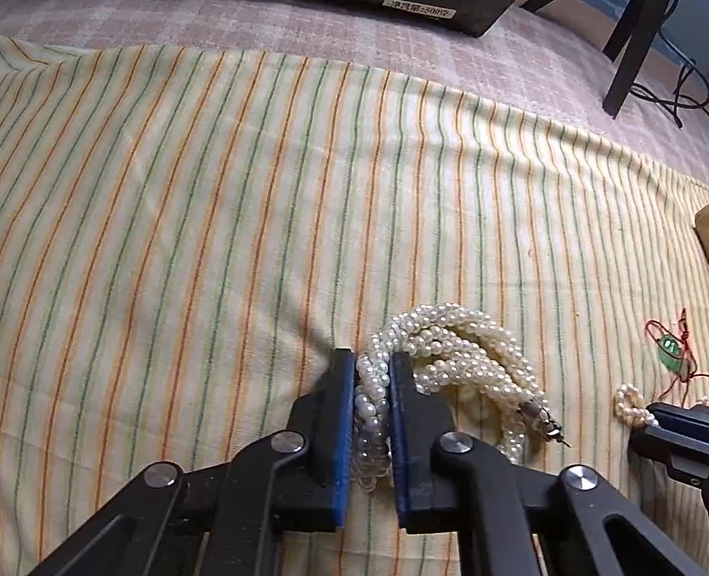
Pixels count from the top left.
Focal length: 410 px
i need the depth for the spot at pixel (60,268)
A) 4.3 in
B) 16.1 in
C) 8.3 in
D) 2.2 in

A) 4.3 in

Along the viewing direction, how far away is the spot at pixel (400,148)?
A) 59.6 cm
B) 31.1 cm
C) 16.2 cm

C) 16.2 cm

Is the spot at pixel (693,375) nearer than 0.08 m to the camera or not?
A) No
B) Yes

A) No

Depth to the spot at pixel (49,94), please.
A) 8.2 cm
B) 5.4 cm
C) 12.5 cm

C) 12.5 cm

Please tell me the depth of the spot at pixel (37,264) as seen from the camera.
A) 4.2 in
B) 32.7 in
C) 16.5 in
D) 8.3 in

A) 4.2 in

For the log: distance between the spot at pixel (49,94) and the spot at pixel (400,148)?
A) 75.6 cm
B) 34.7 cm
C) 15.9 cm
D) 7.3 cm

C) 15.9 cm

